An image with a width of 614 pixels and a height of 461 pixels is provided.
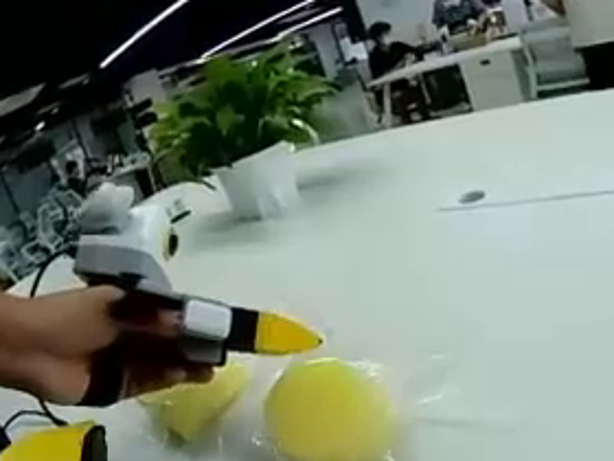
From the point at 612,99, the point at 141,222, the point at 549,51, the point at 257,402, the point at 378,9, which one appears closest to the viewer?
the point at 141,222

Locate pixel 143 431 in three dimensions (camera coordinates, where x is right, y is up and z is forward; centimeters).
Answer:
(-16.9, -19.7, 41.1)

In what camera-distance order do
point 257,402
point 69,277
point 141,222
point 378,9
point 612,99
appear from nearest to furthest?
point 141,222
point 257,402
point 612,99
point 69,277
point 378,9

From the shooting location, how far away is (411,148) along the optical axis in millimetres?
1014

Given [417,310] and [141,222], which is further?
[417,310]

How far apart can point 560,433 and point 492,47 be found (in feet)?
10.773

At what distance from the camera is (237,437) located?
0.355m

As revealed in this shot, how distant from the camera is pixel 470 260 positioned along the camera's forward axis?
0.465 meters

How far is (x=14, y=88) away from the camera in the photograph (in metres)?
4.901

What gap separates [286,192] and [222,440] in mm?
624

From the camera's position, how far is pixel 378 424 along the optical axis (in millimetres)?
261

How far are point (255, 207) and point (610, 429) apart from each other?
0.780 metres

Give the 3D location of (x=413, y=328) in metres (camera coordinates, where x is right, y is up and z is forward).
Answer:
(0.094, -0.088, 0.401)

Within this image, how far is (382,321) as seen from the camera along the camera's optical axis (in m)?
0.432

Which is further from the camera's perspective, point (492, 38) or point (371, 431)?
point (492, 38)

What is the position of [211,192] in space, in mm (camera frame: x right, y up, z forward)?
(-313, 124, 1487)

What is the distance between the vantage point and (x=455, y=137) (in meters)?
0.961

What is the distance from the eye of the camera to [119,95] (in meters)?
6.168

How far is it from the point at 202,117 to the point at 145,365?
2.002 feet

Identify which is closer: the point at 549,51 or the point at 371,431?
the point at 371,431

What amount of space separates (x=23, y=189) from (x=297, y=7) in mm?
4413

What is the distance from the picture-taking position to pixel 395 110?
400.8 cm

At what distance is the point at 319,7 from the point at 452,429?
595.4 centimetres
